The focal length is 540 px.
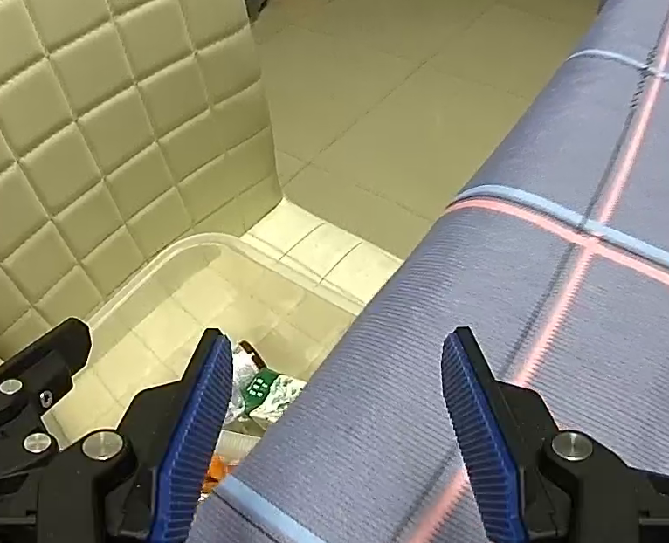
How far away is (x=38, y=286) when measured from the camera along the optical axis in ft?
1.48

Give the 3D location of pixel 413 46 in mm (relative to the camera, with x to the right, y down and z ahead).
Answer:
(276, -774, 1737)

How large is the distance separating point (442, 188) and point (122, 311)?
105.1 centimetres

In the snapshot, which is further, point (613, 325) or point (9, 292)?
point (9, 292)

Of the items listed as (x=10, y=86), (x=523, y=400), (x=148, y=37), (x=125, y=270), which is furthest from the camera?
(x=125, y=270)

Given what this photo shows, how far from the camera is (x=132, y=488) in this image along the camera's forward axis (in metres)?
0.07

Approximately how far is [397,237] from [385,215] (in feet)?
0.25

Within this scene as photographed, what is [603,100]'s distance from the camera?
0.28 meters

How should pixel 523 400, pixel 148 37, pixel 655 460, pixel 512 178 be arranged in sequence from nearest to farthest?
pixel 523 400, pixel 655 460, pixel 512 178, pixel 148 37

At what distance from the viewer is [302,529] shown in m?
0.16

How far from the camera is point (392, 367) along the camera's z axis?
19.5 cm

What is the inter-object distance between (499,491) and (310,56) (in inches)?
72.71

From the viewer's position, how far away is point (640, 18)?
33.8cm

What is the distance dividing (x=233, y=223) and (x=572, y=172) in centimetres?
45.5

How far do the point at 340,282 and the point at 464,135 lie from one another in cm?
98.8

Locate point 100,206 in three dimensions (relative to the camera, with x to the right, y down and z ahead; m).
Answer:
(-0.220, -0.057, 0.469)

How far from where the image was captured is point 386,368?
0.642 ft

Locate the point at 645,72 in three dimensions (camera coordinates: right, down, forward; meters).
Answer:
(0.206, -0.126, 0.294)

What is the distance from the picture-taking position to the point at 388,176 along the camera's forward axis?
1.37 m

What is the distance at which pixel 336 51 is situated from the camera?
1.76m

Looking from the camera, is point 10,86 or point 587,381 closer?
point 587,381

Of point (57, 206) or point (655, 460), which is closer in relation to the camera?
point (655, 460)

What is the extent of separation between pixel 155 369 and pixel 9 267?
0.20 meters
